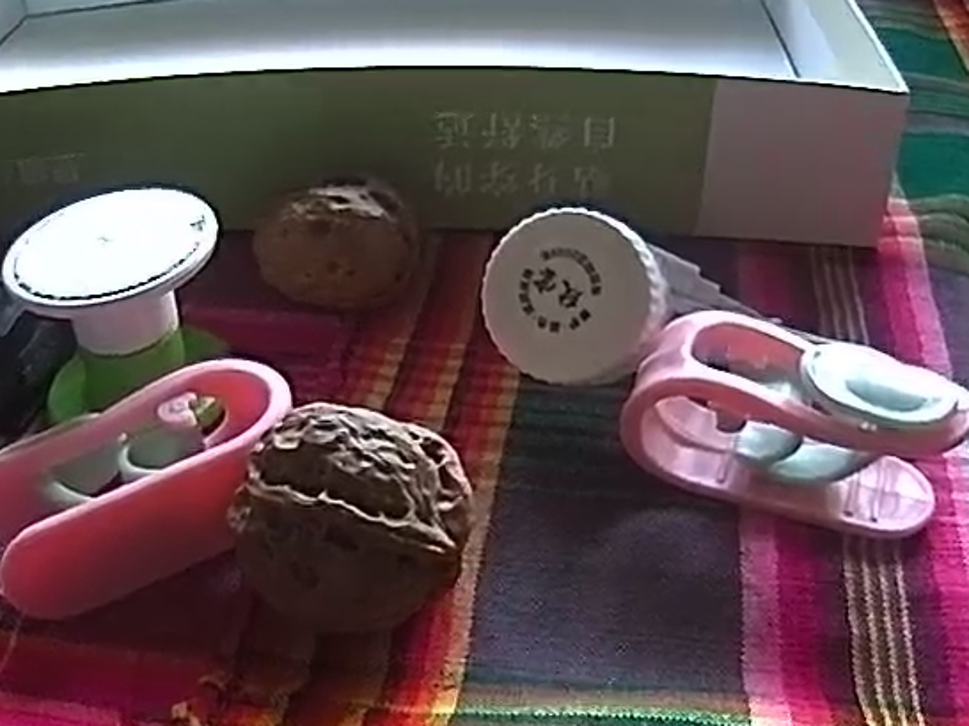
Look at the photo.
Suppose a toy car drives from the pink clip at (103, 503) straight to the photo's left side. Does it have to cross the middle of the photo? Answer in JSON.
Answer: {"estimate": "no"}
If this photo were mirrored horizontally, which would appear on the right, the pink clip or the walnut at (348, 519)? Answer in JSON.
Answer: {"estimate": "the pink clip"}
